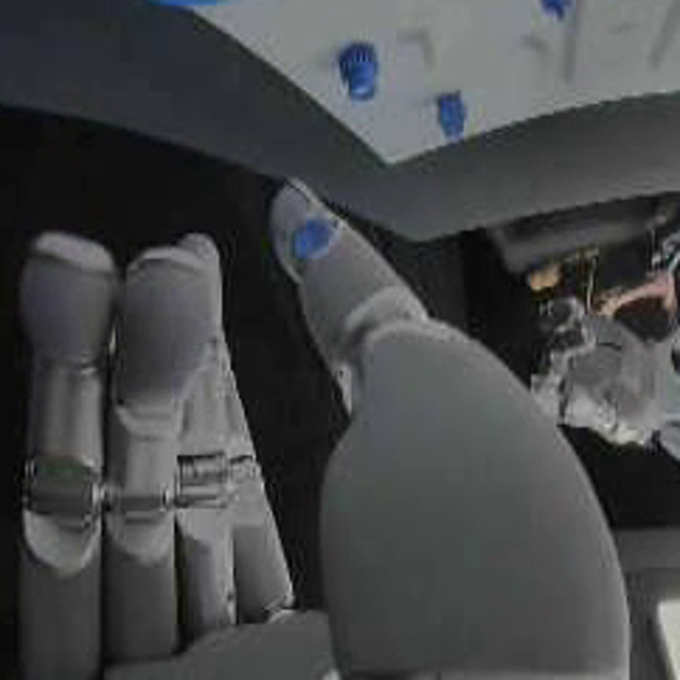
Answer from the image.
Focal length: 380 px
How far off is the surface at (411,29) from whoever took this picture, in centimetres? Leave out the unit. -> 18.0
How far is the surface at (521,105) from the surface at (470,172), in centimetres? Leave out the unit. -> 16.8
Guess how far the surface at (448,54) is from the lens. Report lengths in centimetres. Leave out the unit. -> 20.4
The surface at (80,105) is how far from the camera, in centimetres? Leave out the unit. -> 17.3
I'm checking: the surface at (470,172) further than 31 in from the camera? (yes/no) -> no
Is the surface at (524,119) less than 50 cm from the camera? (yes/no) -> yes
